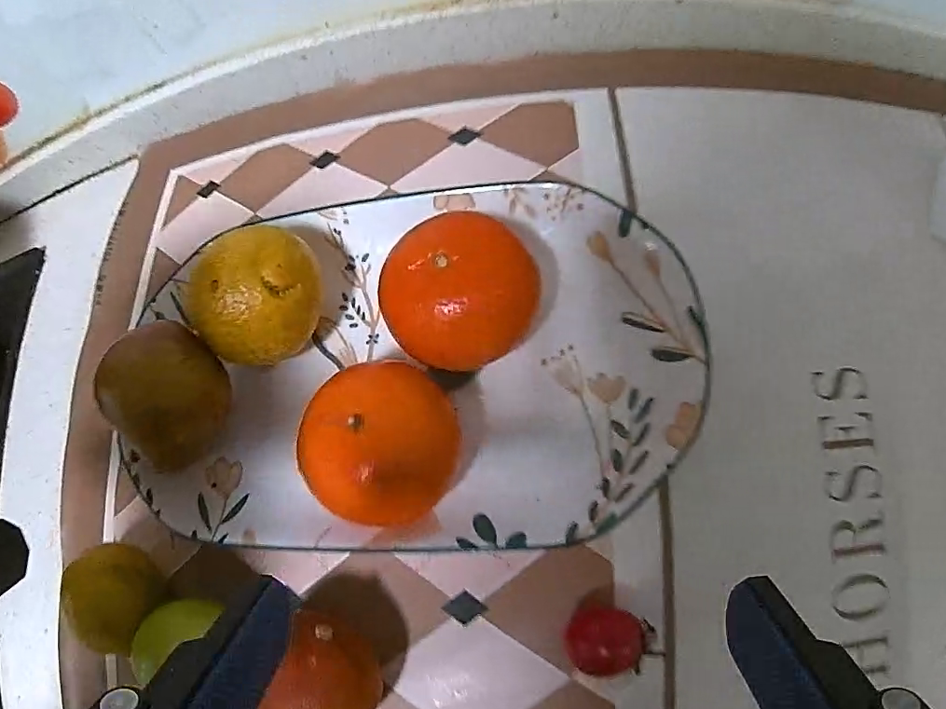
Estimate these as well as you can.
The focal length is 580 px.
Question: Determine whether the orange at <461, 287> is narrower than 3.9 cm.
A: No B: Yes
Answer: A

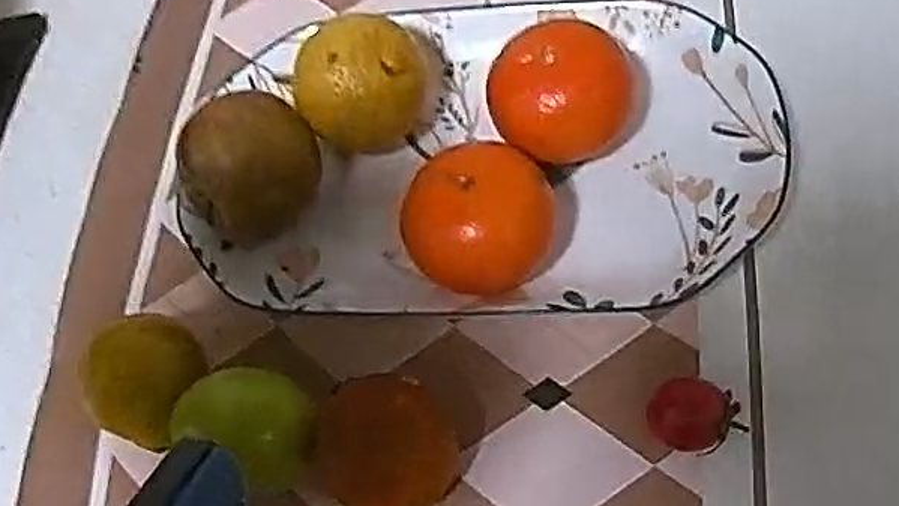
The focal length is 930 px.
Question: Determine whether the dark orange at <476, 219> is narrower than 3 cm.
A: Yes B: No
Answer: B

